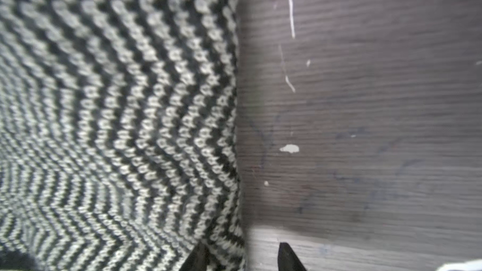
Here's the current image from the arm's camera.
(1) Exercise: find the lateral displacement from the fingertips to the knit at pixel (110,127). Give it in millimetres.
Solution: Left by 60 mm.
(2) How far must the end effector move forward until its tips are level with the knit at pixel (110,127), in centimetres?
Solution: 0.9 cm.
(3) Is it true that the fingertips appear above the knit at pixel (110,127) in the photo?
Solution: No.
